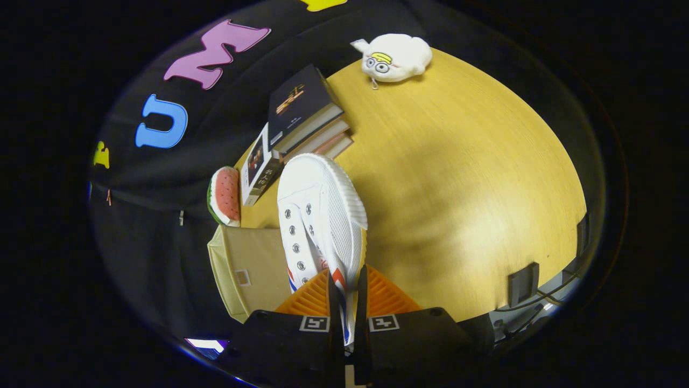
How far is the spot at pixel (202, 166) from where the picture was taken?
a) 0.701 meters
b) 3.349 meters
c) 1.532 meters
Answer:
a)
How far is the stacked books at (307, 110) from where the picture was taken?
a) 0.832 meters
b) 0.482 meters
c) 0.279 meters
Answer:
c)
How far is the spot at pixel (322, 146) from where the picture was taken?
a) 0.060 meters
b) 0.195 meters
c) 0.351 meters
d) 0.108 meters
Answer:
c)
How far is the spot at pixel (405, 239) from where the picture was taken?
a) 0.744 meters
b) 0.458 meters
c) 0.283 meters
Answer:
c)
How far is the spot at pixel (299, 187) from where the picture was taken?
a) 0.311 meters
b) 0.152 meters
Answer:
b)
